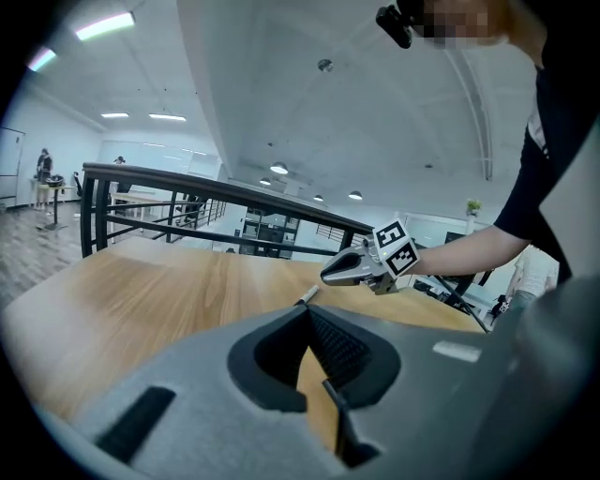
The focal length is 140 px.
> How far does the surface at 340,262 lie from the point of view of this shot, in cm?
The surface at 340,262 sits about 31.8 centimeters away.
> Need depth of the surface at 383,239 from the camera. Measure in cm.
Roughly 24.8 centimeters from the viewpoint.
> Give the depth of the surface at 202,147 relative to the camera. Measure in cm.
Roughly 346.6 centimeters from the viewpoint.
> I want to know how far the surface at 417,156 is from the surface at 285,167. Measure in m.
It's about 3.884 meters.
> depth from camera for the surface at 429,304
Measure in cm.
It's 43.4 centimeters away.
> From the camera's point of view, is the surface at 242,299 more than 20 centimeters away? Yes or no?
Yes
